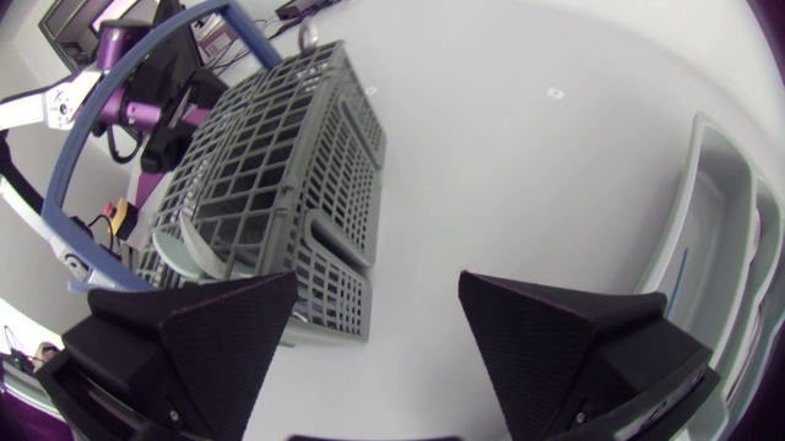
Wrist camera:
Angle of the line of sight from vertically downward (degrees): 34°
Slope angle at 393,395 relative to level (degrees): 0°
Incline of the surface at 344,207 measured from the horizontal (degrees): 88°
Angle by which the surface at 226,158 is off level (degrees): 4°
